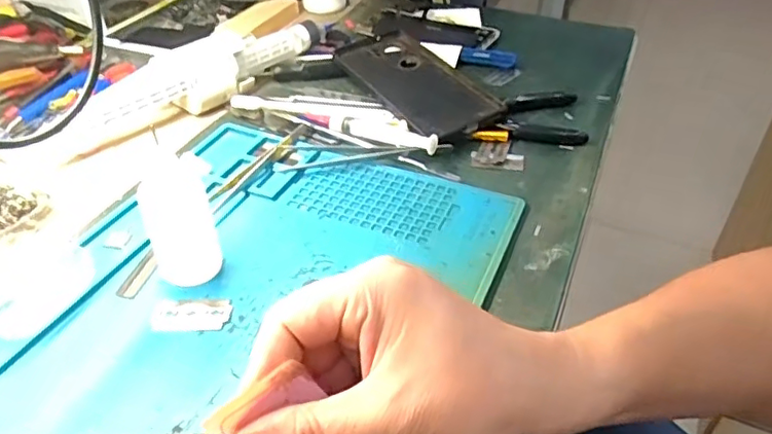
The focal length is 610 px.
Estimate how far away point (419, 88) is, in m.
0.521
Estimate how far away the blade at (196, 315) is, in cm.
33.3
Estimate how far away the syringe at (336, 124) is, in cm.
48.3
